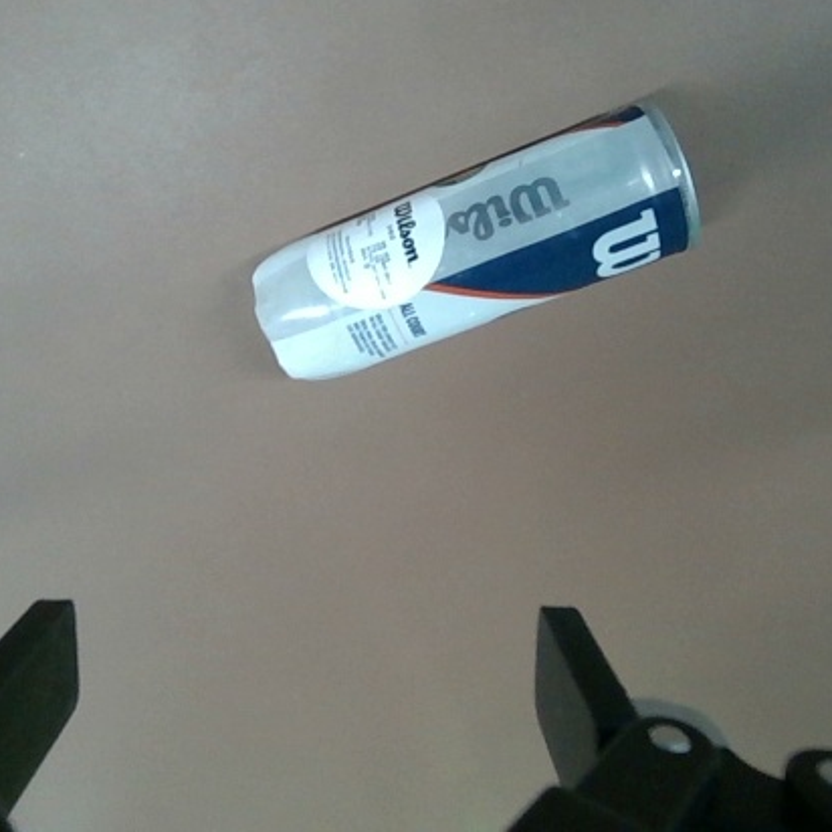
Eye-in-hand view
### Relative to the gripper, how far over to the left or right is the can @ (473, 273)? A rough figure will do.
Something like 0.06 m to the right.

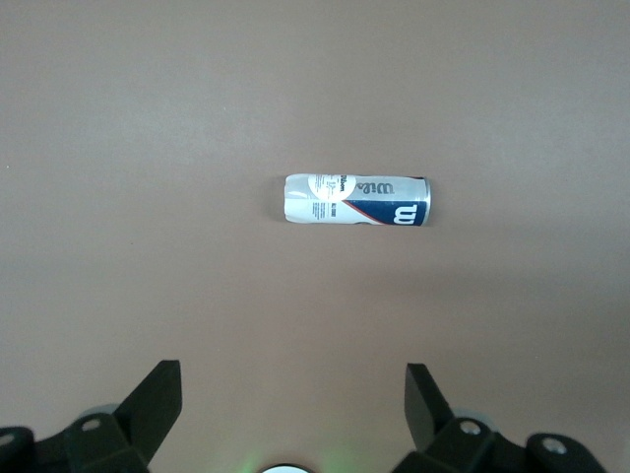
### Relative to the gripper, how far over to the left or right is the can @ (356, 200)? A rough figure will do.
Something like 0.07 m to the right.

